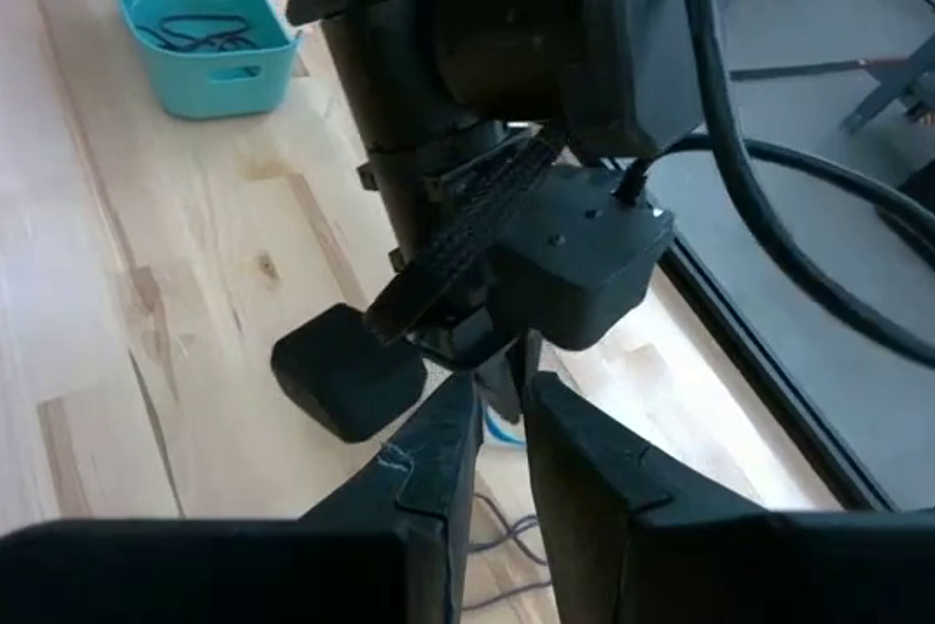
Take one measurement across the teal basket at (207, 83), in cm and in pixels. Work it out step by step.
Actual size ≈ 9.2 cm
Edge pixels: (140, 56), (294, 56)
Size in pixels = 294 - 140 = 154 px
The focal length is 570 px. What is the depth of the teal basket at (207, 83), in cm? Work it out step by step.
Depth = focal length · actual size / size in pixels = 570 · 9.2 / 154 = 34.1 cm
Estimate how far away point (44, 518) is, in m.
0.245
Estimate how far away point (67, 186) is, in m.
0.334
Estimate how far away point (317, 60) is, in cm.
45.8
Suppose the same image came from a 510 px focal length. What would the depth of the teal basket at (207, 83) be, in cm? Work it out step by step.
Depth = focal length · actual size / size in pixels = 510 · 9.2 / 154 = 30.5 cm
